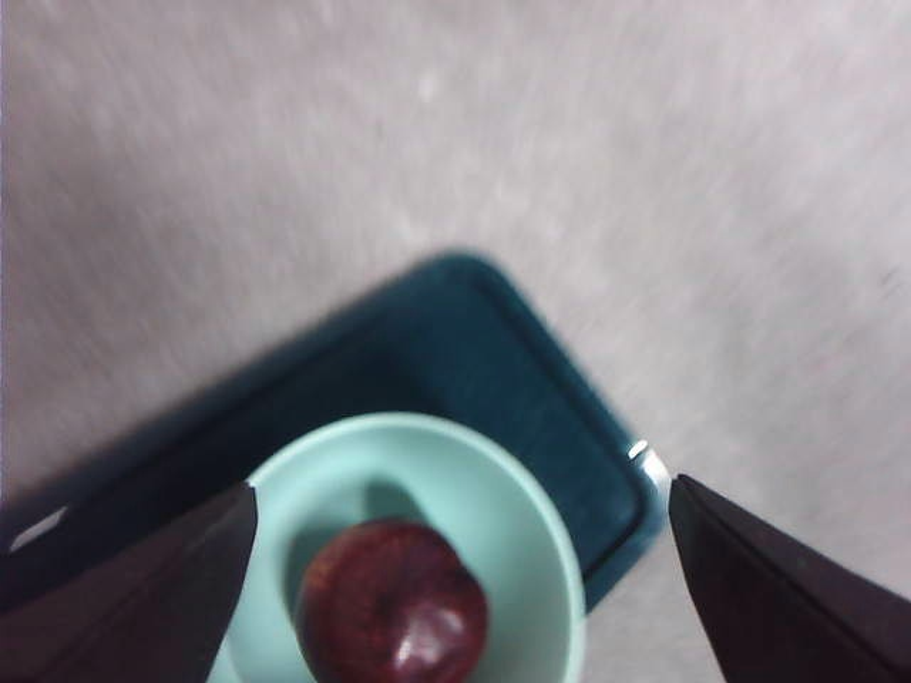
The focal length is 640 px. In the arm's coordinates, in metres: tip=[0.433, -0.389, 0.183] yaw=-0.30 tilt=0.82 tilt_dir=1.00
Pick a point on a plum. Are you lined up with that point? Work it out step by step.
Plum: at (392, 602)
Where the gripper would land if lowered vertically: (388, 553)
Offset right in the picture: about 0.001 m
Offset up in the picture: about -0.014 m
Picture right, in the arm's axes = (cos(yaw), sin(yaw)) = (cos(-0.30), sin(-0.30)) = (0.955, -0.296)
Picture up, in the arm's axes = (-sin(yaw), cos(yaw)) = (0.296, 0.955)
Move = offset right * picture right + offset up * picture up = 0.001 * (0.955, -0.296) + (-0.014) * (0.296, 0.955) = (-0.003, -0.014) m
New position = tip + move = (0.433, -0.389) + (-0.003, -0.014) = (0.430, -0.403) m
Distance to move = sqrt((-0.003)^2 + (-0.014)^2) = 0.014 m
Lined up (within 0.02 m)? 0.014 < 0.02, so yes
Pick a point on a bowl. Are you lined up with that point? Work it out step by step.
Bowl: at (541, 528)
Where the gripper would land if lowered vertically: (388, 553)
Offset right in the picture: about 0.056 m
Offset up in the picture: about 0.011 m
Picture right, in the arm's axes = (cos(yaw), sin(yaw)) = (cos(-0.30), sin(-0.30)) = (0.955, -0.296)
Picture up, in the arm's axes = (-sin(yaw), cos(yaw)) = (0.296, 0.955)
Move = offset right * picture right + offset up * picture up = 0.056 * (0.955, -0.296) + 0.011 * (0.296, 0.955) = (0.057, -0.006) m
New position = tip + move = (0.433, -0.389) + (0.057, -0.006) = (0.490, -0.395) m
Distance to move = sqrt(0.057^2 + (-0.006)^2) = 0.057 m
Lined up (within 0.02 m)? 0.057 >= 0.02, so no
